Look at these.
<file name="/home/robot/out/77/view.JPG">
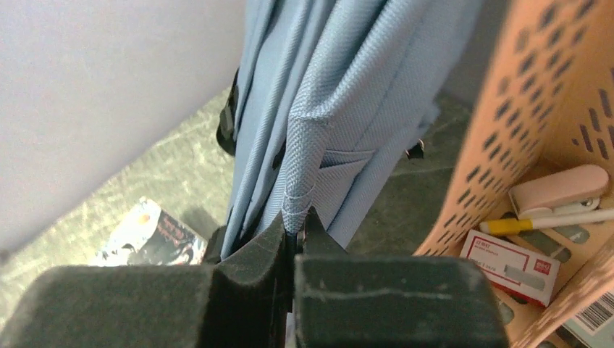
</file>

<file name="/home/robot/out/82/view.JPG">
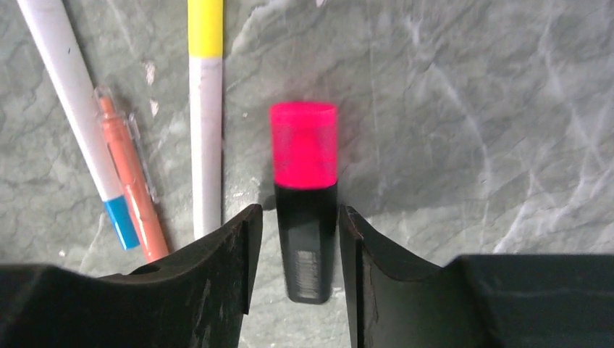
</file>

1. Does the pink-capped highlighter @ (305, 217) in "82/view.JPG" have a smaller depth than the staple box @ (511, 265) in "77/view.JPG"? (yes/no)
yes
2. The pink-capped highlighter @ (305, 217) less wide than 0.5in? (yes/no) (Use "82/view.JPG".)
no
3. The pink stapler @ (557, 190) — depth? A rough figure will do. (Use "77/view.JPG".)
approx. 10in
